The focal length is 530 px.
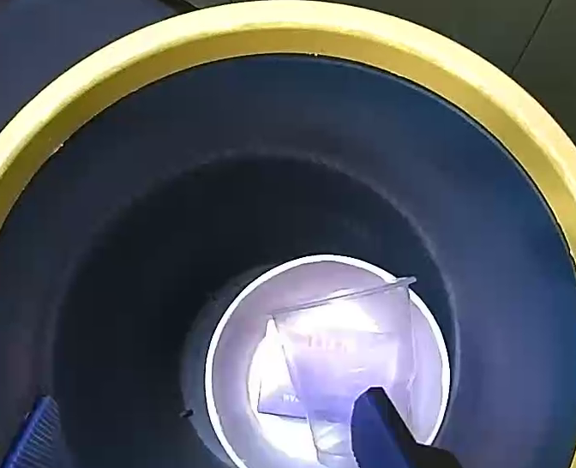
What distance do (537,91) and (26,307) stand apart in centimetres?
47.1

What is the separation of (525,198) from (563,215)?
0.017 m

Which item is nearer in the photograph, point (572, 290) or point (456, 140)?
point (572, 290)

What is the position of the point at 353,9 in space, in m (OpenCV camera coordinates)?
(0.024, -0.075, 0.167)

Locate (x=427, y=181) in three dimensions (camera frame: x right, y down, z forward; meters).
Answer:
(0.054, -0.020, 0.198)

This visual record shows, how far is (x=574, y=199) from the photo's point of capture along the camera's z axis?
0.149 m

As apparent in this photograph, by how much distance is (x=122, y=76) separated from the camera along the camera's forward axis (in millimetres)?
168

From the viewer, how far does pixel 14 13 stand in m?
0.957

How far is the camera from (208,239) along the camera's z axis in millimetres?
238

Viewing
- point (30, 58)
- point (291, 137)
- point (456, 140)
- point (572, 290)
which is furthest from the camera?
point (30, 58)

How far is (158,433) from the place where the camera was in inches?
8.91

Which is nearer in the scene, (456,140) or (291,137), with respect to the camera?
(456,140)

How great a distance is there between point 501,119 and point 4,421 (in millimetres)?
198

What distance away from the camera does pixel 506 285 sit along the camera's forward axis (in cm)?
18.8

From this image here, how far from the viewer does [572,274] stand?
157 mm

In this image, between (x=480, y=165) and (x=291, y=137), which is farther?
(x=291, y=137)

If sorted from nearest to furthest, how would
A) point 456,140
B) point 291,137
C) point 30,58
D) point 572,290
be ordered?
point 572,290 → point 456,140 → point 291,137 → point 30,58

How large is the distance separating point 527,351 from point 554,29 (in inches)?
12.76

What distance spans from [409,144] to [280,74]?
0.174 feet

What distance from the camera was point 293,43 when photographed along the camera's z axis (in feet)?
0.566

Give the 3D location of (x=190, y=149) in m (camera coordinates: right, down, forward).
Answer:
(-0.037, -0.033, 0.202)

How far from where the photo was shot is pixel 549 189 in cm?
15.8

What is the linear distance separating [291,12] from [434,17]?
1.245 ft
